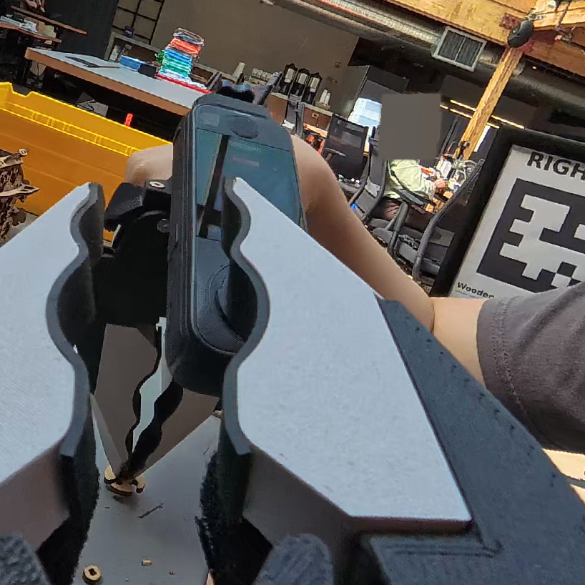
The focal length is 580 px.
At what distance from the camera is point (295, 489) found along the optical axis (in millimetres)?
71

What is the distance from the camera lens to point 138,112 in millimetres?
1807

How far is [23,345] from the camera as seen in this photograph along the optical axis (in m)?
0.080

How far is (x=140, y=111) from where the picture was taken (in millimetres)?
1809
